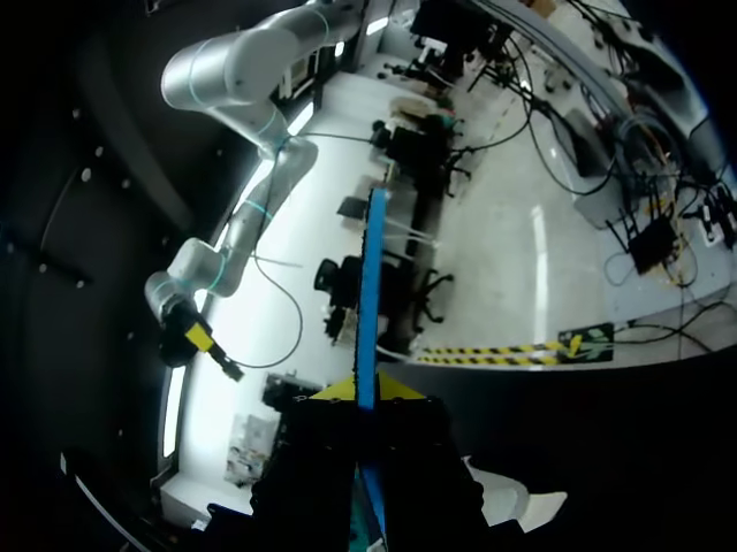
[request] I want to know how far the point at (252, 396) is from the camera. Give it in meters. Just the number.
[reply] 2.51
[request] For this image, determine the depth of the point at (258, 275). Give it in meters. Just the number.
[reply] 2.89
[request] At what distance from the camera does the point at (351, 227) appear in meters? Just the number.
[reply] 3.30
[request] Distance of the point at (196, 202) from the lens in meters? Just the number.
[reply] 2.52
[request] Could you tell me how far apart the point at (196, 202) and the point at (351, 227) really are in meters? Just the number.
[reply] 2.23
[request] what is distance of the point at (299, 205) to the camera
Give it in meters. Just the number.
[reply] 3.24
[request] Estimate the distance between the camera and the point at (291, 268). Give it in meters. Just the number.
[reply] 2.99
[request] Need depth of the point at (294, 327) from the camera. Give it in meters. Just the number.
[reply] 2.82
